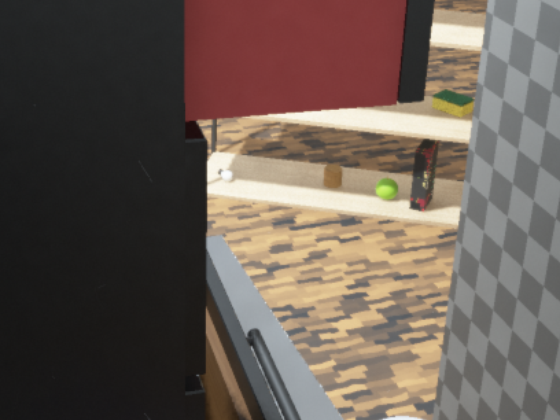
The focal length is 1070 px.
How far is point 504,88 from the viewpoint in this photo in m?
1.16

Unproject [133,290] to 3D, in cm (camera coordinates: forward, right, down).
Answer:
(46.4, -6.3, 3.5)

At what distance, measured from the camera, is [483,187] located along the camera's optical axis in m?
1.23

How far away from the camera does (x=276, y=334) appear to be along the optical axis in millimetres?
1007

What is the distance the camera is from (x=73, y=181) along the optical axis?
0.43 m

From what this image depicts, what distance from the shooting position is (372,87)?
46.2 centimetres

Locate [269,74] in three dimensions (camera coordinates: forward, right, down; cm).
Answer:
(44.6, -0.4, -5.6)

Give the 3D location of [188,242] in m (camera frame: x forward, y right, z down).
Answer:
(0.471, -0.040, 0.014)

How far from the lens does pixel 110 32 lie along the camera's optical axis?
0.41m

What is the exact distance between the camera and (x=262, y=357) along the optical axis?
0.85 metres

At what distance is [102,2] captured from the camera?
0.40m

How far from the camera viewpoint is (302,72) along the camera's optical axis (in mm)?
449
